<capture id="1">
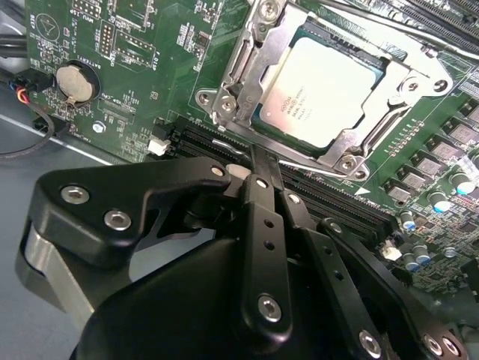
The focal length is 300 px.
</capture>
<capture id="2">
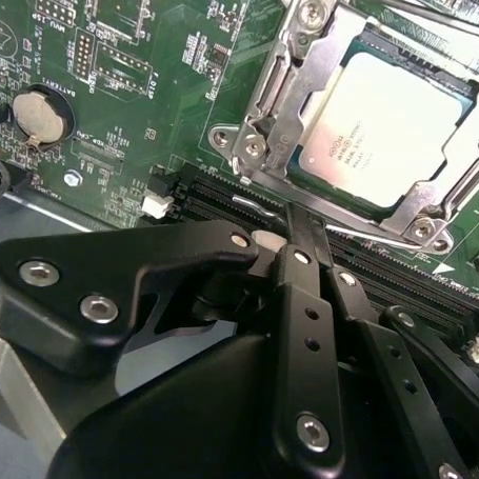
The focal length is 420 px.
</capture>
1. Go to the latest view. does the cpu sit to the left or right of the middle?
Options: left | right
right
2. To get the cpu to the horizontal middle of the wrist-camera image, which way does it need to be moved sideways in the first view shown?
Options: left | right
left
